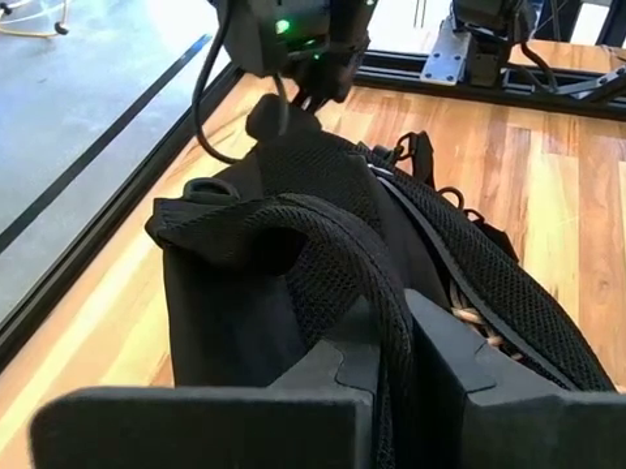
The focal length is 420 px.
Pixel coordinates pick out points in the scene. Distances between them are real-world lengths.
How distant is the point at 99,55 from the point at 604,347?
9.041 feet

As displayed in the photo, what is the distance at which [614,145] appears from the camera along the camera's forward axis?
50.5 centimetres

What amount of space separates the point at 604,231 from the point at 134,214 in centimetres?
54.1

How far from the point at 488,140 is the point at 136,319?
0.470m

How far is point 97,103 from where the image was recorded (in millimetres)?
2114

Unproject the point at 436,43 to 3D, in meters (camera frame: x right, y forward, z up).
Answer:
(0.190, 0.633, 0.293)

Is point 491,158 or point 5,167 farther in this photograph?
point 5,167

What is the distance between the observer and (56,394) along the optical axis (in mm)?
399

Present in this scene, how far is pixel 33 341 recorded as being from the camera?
43.7 cm

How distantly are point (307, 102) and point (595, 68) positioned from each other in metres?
0.499

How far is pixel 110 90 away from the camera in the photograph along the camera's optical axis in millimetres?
2174

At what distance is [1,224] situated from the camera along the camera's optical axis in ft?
5.410

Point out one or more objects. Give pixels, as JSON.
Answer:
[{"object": "black mesh shoulder strap", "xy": [386, 313]}]

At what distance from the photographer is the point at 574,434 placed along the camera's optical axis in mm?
33

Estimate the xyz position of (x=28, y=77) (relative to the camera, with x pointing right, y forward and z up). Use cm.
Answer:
(-148.9, 235.5, 82.6)

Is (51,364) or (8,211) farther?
(8,211)

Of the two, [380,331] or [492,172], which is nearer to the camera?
[380,331]

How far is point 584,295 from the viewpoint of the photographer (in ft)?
1.265
